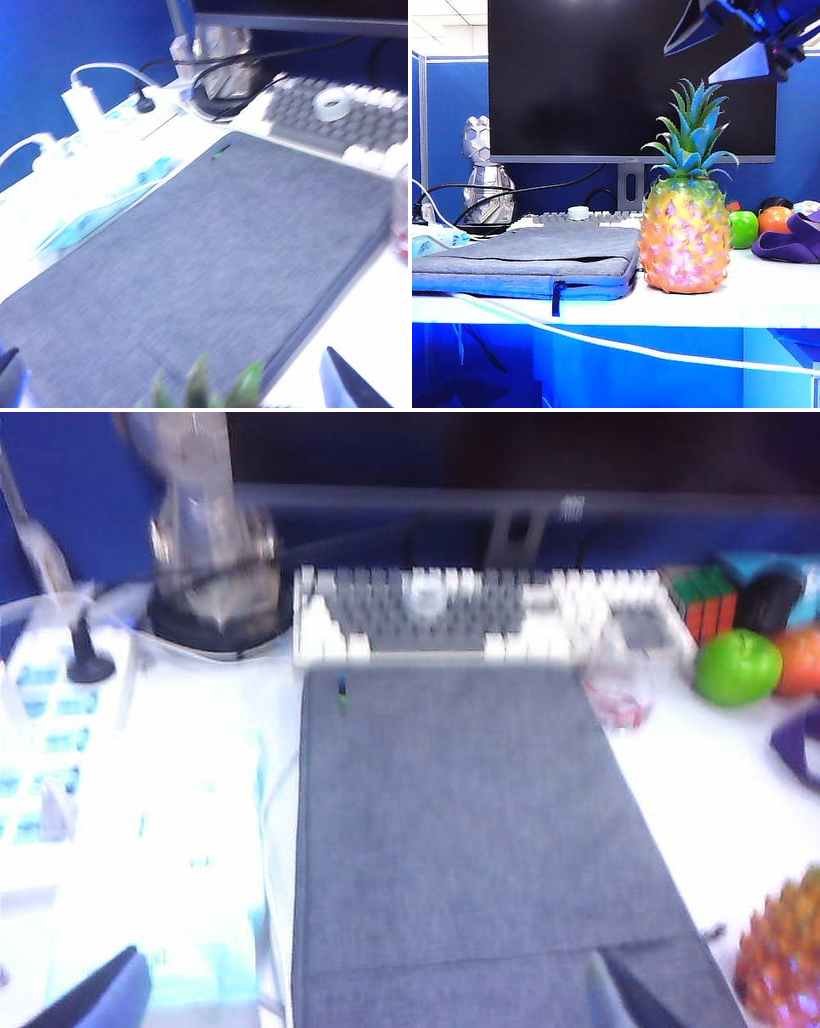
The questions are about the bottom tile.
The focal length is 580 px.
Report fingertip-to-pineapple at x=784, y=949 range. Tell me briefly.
That's about 0.355 m.
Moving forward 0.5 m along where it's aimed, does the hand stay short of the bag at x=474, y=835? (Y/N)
N
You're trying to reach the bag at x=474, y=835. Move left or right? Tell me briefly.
The answer is right.
